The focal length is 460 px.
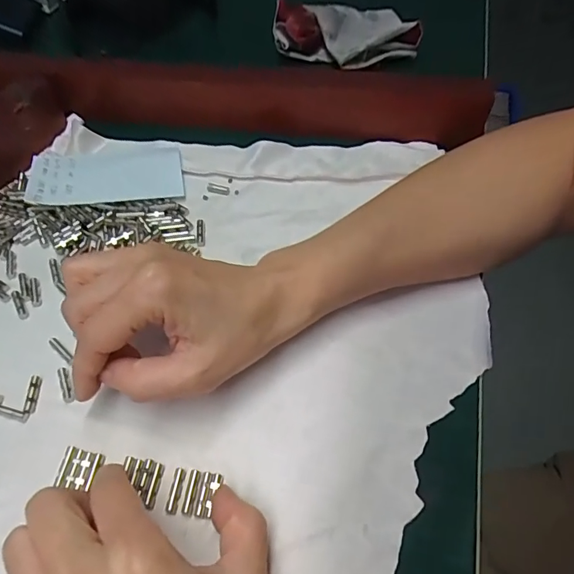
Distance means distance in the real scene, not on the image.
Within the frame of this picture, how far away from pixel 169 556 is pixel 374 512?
10.0 centimetres

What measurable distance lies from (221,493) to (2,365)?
0.489ft

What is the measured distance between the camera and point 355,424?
0.234 meters

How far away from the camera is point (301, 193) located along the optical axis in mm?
333

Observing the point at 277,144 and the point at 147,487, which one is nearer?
the point at 147,487

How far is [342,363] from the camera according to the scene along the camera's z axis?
0.832 ft

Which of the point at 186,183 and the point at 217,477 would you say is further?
the point at 186,183

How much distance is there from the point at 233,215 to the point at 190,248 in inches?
1.59

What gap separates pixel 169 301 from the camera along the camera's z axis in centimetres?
19.6

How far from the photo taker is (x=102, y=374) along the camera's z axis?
212 millimetres

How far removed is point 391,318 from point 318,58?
0.278m

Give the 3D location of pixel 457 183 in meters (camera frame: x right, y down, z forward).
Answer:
(0.097, -0.059, 0.280)

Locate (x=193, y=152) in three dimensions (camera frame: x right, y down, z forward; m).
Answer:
(-0.072, -0.102, 0.359)

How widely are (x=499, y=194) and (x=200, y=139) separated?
0.218m

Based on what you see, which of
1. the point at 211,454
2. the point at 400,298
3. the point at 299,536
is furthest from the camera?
the point at 400,298

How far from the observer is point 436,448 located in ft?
0.743

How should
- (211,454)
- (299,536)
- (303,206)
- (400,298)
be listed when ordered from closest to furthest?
(299,536) < (211,454) < (400,298) < (303,206)

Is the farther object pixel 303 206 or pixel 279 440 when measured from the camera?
pixel 303 206

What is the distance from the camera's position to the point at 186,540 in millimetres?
200

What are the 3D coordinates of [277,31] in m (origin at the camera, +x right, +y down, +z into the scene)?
(-0.009, -0.217, 0.417)

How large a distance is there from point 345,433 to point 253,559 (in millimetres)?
79

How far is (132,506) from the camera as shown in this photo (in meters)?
0.166

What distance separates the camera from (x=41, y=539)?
0.154 meters
